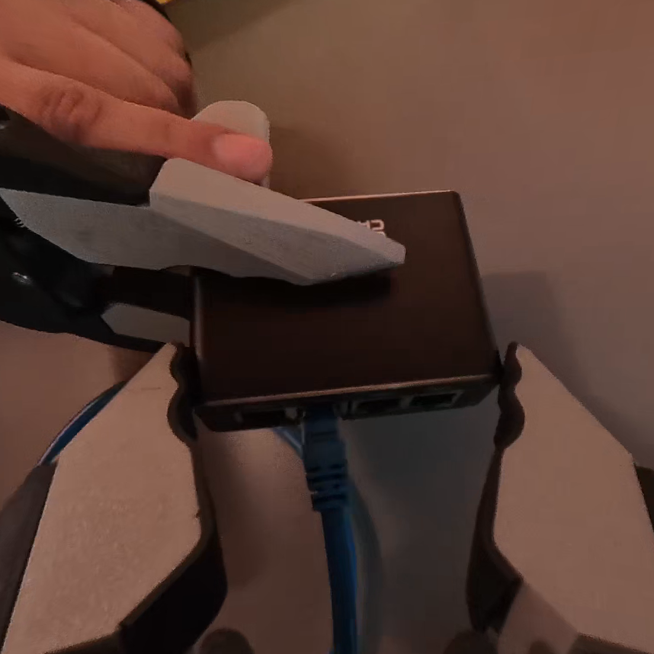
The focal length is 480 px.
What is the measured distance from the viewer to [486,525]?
0.071 m

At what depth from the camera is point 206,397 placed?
0.395 ft

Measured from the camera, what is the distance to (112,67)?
15.6cm

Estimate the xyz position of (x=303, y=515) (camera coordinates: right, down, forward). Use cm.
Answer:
(-0.9, 7.4, 17.8)

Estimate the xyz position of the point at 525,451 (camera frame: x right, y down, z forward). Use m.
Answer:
(0.038, 0.024, 0.087)

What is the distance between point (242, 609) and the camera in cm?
17.2

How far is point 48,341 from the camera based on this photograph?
0.250 meters

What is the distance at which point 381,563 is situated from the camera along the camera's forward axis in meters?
0.163

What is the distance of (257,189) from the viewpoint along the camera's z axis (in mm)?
126

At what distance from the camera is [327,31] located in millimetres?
261

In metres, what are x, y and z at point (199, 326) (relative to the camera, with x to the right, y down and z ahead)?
(-0.033, 0.001, 0.129)

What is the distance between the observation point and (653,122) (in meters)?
0.189
